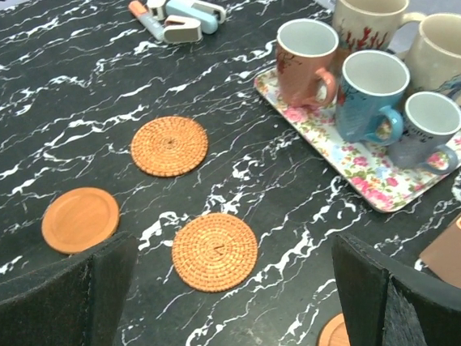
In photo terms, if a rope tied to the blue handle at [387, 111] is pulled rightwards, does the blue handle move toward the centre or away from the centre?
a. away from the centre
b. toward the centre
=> a
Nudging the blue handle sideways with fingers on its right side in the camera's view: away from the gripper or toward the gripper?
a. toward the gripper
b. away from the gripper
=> a
